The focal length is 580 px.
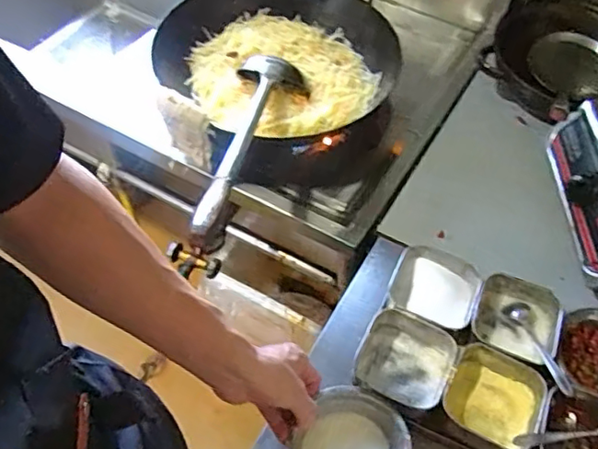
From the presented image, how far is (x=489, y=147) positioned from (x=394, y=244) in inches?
10.89

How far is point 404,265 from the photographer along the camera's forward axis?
79.9 cm

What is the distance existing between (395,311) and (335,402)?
133 millimetres

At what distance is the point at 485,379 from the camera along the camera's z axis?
69.8 cm

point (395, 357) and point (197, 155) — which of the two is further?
point (197, 155)

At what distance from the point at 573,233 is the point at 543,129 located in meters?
0.20

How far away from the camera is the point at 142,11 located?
1692 mm

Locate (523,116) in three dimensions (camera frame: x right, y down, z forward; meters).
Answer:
(0.386, -0.183, 0.978)

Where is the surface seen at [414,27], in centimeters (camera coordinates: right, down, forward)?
(25.1, -41.9, 123.8)

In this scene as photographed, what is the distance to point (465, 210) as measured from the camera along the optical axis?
2.949 ft

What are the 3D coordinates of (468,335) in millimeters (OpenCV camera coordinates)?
(210, 137, 695)

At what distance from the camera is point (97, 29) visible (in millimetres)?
1756

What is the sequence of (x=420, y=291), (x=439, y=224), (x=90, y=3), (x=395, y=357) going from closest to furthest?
(x=395, y=357)
(x=420, y=291)
(x=439, y=224)
(x=90, y=3)

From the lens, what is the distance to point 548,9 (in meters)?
1.05

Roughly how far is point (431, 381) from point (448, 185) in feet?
1.19

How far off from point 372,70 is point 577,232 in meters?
0.46

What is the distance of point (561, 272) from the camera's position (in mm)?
776

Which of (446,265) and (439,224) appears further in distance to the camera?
(439,224)

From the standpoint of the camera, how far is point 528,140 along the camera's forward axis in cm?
93.2

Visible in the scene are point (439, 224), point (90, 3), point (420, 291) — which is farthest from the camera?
point (90, 3)

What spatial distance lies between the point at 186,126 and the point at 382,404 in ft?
1.52

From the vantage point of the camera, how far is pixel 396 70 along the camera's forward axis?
104.4 centimetres

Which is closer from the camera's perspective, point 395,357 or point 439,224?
point 395,357
